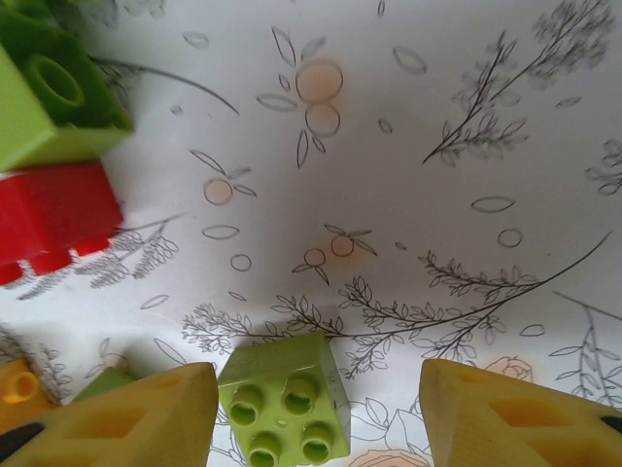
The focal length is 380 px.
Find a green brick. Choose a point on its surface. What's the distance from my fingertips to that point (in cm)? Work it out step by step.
Where the fingertips would meet: at (318, 378), depth ≈ 9.3 cm
Green brick: at (284, 399), depth ≈ 10.2 cm
Forward = object depth - fingertip depth = 10.2 - 9.3 = 0.9 cm
Right of the fingertips ≈ -0.9 cm
Down from the fingertips ≈ 0.9 cm
Total distance = √(forward² + right² + down²) = √(0.9² + (-0.9)² + 0.9²) = 1.6 cm
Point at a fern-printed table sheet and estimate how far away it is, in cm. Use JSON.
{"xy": [387, 175], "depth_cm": 10.6}
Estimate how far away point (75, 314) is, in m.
0.13
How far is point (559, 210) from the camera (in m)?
0.10
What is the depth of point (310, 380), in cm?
10.4
